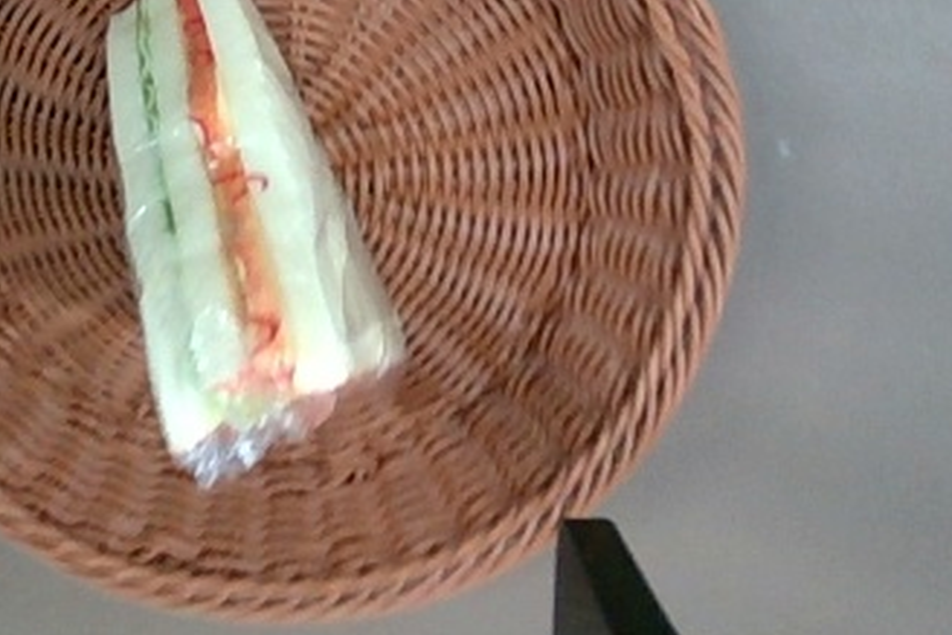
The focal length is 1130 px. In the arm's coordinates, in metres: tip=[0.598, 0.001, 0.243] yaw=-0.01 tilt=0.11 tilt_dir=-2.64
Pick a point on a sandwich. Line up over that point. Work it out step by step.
Sandwich: at (233, 227)
Where the gripper would land: (316, 262)
Gap right in the image ≈ -0.023 m
Gap up in the image ≈ 0.008 m
Image right, in the arm's axes = (cos(yaw), sin(yaw)) = (cos(-0.01), sin(-0.01)) = (1.000, -0.010)
Image up, in the arm's axes = (-sin(yaw), cos(yaw)) = (0.010, 1.000)
Move = gap right × image right + gap up × image up = -0.023 × (1.000, -0.010) + 0.008 × (0.010, 1.000) = (-0.023, 0.008) m
Target = tip + move = (0.598, 0.001) + (-0.023, 0.008) = (0.575, 0.009) m
Distance to move = √((-0.023)² + 0.008²) = 0.024 m
Already lined up (within 0.02 m)? 0.024 ≥ 0.02, so no
